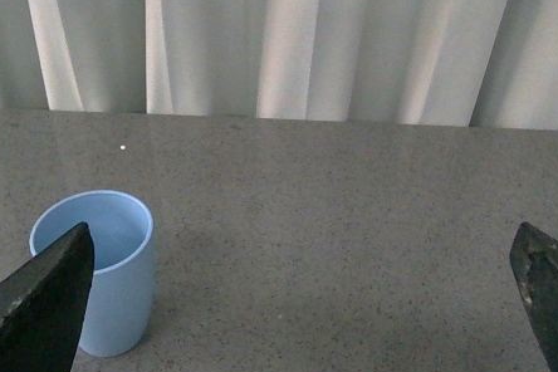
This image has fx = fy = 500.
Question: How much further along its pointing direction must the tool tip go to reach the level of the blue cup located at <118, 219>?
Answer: 0.216 meters

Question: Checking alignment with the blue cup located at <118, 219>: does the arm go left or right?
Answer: Left

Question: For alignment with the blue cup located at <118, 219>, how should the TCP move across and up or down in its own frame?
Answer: Left by 0.107 meters; down by 0.172 meters

